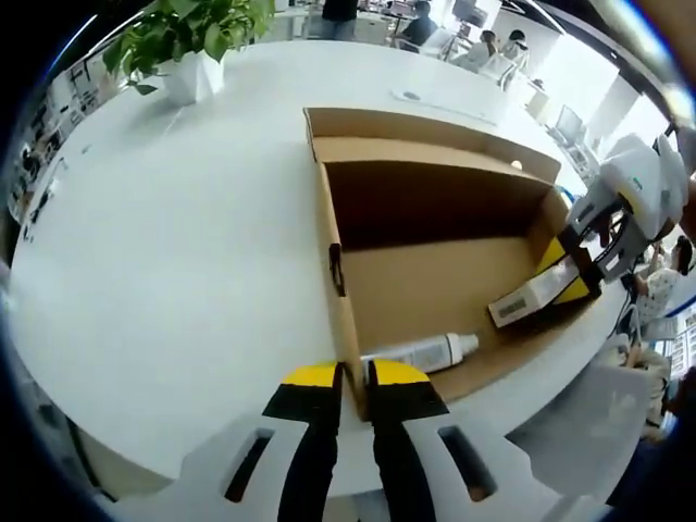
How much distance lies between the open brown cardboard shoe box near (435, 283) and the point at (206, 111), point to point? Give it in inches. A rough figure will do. about 19 in
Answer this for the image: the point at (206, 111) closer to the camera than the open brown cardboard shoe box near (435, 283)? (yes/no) no
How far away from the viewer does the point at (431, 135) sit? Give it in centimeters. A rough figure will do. about 29 cm
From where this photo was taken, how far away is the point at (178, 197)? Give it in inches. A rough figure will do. about 8 in
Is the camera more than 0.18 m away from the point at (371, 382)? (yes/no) no
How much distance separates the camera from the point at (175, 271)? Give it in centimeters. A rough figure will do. about 18 cm
